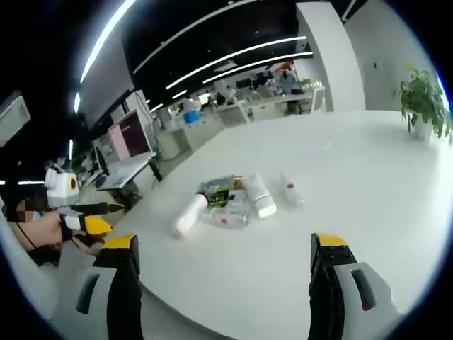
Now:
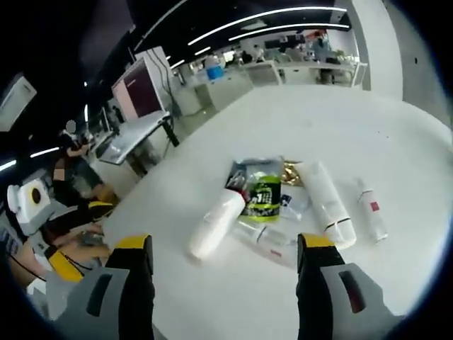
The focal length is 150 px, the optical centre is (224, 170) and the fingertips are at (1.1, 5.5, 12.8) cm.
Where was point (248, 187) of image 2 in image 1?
[209, 194]
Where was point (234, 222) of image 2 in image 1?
[201, 211]
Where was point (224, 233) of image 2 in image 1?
[195, 218]
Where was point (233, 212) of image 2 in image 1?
[199, 205]
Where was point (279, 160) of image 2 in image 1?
[231, 177]
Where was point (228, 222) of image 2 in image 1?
[196, 210]
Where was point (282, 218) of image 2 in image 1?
[229, 205]
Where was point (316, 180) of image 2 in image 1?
[251, 183]
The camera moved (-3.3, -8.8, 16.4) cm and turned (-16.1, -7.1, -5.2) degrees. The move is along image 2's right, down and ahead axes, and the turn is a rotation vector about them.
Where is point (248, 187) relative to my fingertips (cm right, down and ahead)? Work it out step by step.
Match in image 1: (209, 194)
Lens distortion: small
With the camera's turn undone = (209, 194) rotated by (16.1, 7.1, 5.2) degrees = (228, 151)
Shift in y = 151 - 187 = -36 px
Pixels from centre = 151 - 170 = -19 px
Depth = (focal length · move down - pixels from centre · move ahead) / shift = (150 · (-8.8) - (-19) · 16.4) / (-36) = (-1320 - (-311.6)) / (-36) = -1008.4 / (-36) = 28.0 cm
Right of the camera ≈ 4.7 cm
Down from the camera ≈ 3.2 cm
Offset = (right, down, depth) - fingertips = (4.7, 3.2, 28.0) - (1.1, 5.5, 12.8) = (3.6, -2.3, 15.2) cm
Between the fingers? no
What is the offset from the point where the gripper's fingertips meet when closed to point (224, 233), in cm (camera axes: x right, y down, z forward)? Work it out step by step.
Match in image 1: (195, 218)
Lens distortion: small
With the camera's turn undone = (195, 218) rotated by (16.1, 7.1, 5.2) degrees = (213, 172)
Shift in y = 172 - 233 = -61 px
Pixels from centre = 172 - 170 = 2 px
Depth = (focal length · move down - pixels from centre · move ahead) / shift = (150 · (-8.8) - 2 · 16.4) / (-61) = (-1320 - 32.8) / (-61) = -1352.8 / (-61) = 22.2 cm
Right of the camera ≈ 0.0 cm
Down from the camera ≈ 9.9 cm
Offset = (right, down, depth) - fingertips = (0.0, 9.9, 22.2) - (1.1, 5.5, 12.8) = (-1.1, 4.4, 9.4) cm
Between the fingers? no
